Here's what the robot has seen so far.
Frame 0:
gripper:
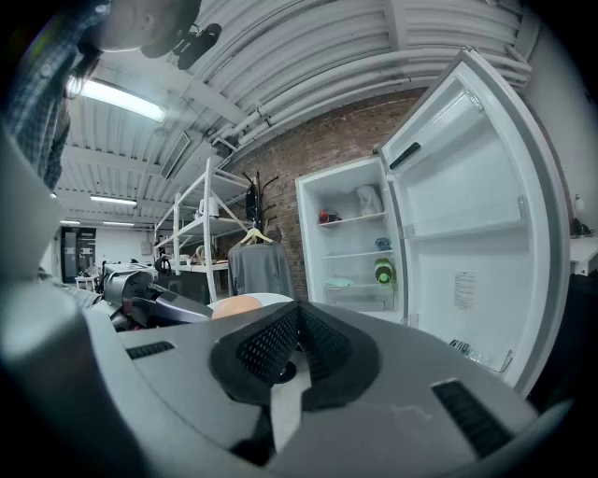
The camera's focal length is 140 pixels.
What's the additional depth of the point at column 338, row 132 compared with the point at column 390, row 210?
57.9 centimeters
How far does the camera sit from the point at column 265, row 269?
92.2 centimeters
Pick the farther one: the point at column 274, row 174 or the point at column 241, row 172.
the point at column 241, row 172
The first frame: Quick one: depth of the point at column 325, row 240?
95.3 centimeters
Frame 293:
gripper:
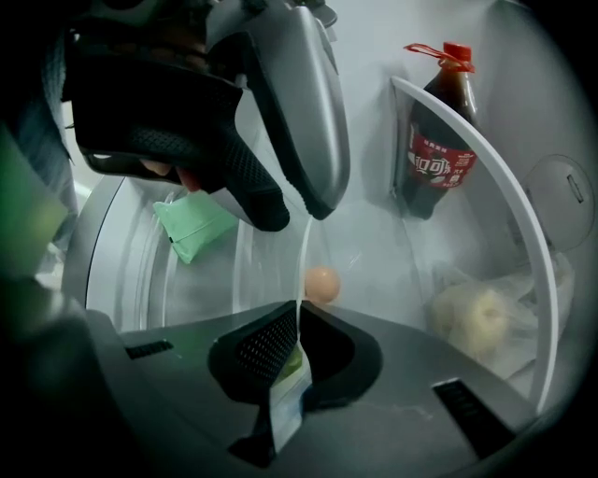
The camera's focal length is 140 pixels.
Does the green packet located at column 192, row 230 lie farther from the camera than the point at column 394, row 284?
nope
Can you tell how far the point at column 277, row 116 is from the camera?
4.4 centimeters
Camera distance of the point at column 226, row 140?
7.7 centimeters
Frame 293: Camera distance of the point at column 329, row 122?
4.4 centimeters
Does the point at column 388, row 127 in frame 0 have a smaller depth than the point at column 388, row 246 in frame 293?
nope
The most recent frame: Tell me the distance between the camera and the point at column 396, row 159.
22.3 centimeters
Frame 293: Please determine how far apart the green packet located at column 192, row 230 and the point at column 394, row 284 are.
40.5 centimeters
